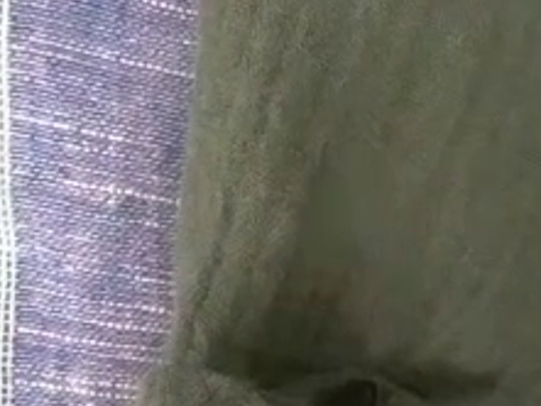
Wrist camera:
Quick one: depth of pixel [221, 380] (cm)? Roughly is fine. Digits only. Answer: 11
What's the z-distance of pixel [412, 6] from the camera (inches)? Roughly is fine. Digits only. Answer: 4
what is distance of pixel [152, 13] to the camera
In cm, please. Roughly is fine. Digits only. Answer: 11
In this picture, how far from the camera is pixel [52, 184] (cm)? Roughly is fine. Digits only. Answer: 11
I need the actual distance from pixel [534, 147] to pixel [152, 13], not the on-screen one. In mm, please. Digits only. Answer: 54
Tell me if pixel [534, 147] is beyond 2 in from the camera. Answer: Yes
